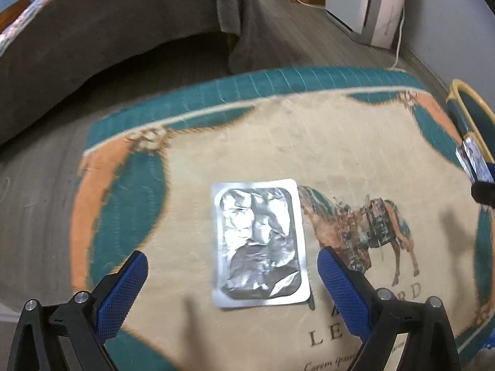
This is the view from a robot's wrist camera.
### Before the grasp: does the silver foil pack at <261, 251> fit within a 100 mm grip aperture?
yep

### which is deeper the silver foil pack at <261, 251> or the patterned rug at <366, 144>
the patterned rug

